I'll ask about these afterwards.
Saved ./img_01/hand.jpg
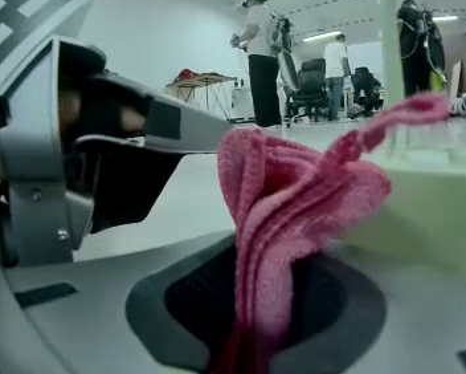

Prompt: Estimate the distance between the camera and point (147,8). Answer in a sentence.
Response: It's 2.23 m away.

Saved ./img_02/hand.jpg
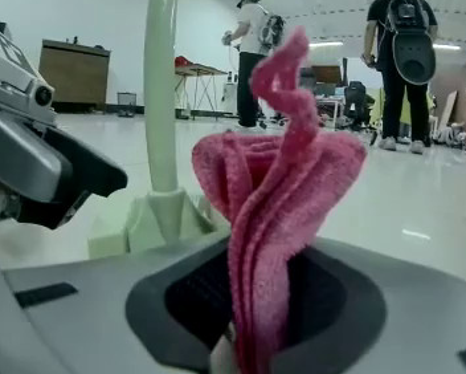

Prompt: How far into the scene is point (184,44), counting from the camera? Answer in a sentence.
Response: It's 2.87 m away.

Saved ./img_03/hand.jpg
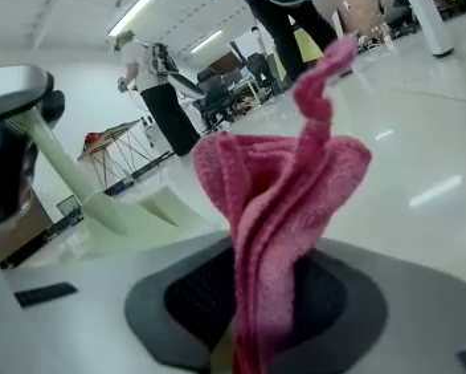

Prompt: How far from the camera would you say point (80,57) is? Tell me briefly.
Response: Maybe 2.83 m.

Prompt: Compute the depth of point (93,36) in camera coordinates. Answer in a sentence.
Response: Its depth is about 2.84 m.

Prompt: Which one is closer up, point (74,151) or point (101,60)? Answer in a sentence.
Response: The nearer one is point (74,151).

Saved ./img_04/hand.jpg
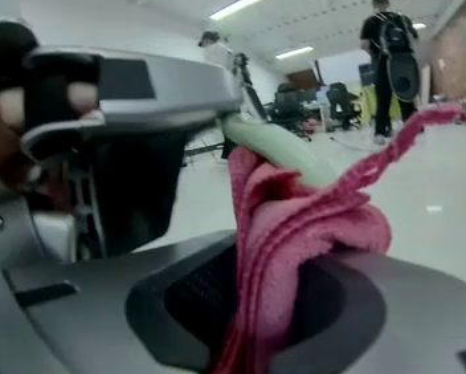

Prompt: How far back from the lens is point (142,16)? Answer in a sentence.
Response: I'd estimate 2.50 m.

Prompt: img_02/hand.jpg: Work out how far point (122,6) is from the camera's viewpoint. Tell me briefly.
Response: Somewhere near 1.92 m.

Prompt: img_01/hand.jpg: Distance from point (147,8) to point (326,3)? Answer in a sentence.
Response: The distance is about 4.03 m.

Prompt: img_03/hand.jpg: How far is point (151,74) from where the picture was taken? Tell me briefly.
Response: About 1.79 m from the camera.

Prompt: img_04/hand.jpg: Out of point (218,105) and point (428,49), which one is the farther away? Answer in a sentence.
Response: That's point (428,49).

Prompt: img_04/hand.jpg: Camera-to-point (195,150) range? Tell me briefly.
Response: Close to 3.84 m.

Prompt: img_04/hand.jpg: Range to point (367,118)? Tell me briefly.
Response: Depth: 2.22 m.

